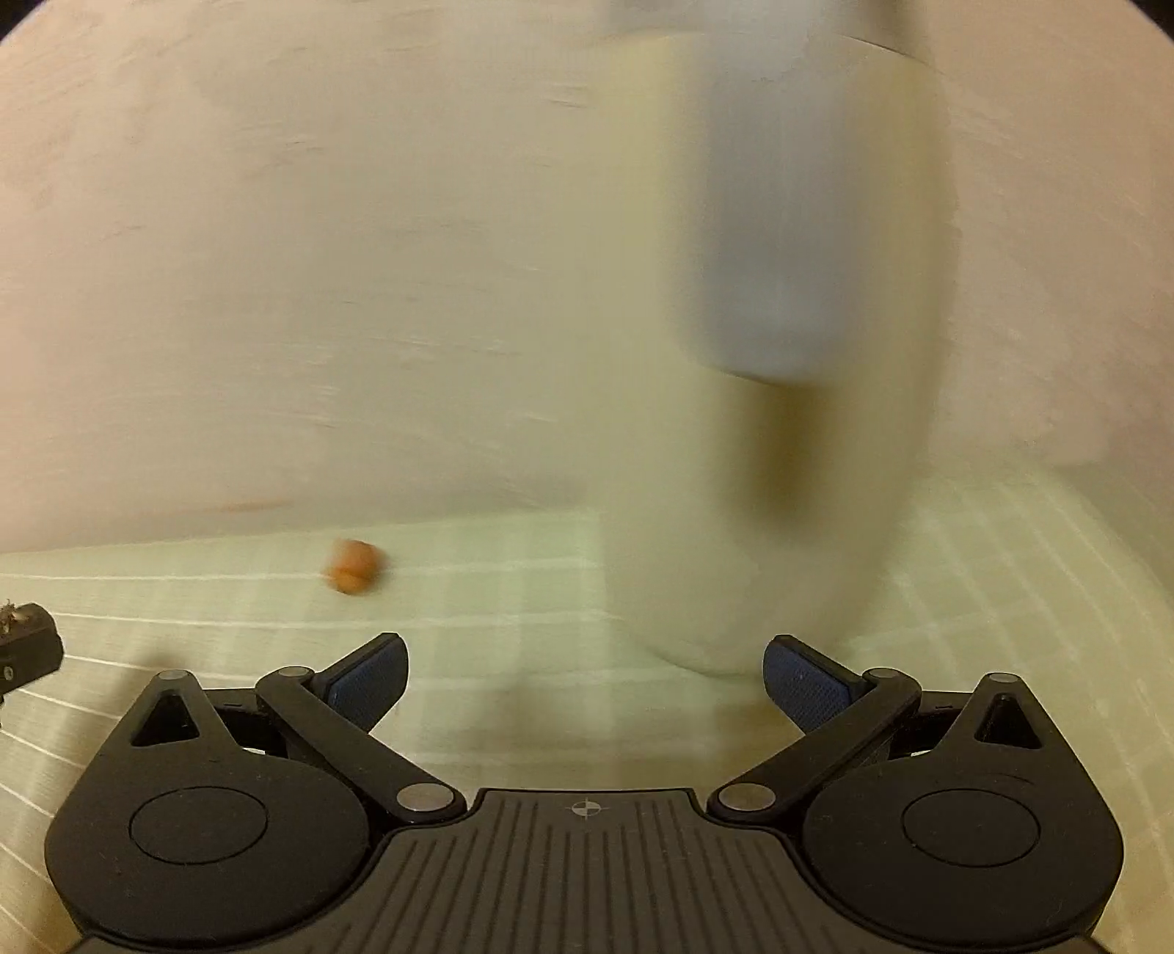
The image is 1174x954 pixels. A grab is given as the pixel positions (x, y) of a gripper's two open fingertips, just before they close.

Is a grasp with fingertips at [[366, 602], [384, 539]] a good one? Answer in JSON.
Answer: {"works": false, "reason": "slips"}

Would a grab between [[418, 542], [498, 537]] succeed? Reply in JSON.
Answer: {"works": false, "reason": "misses"}

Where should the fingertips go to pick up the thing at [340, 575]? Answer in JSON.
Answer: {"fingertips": [[323, 571], [392, 569]]}

